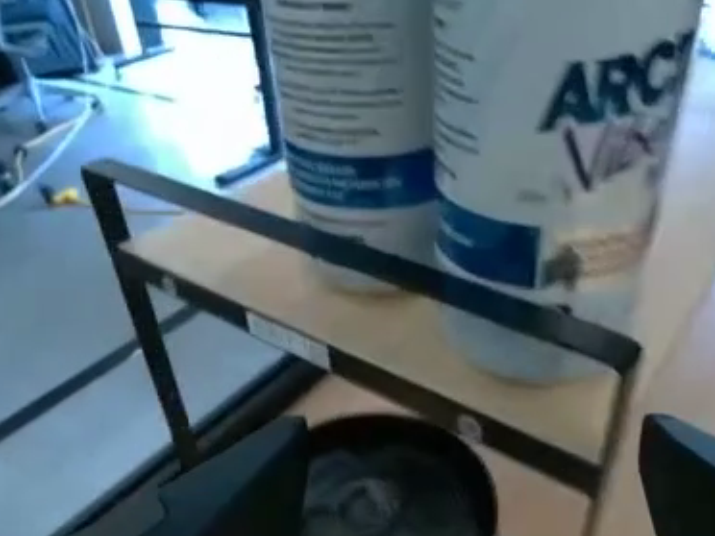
### How far do the arm's fingertips sit from the can at <560, 54> (inches)? No need to be exact.
3 inches.

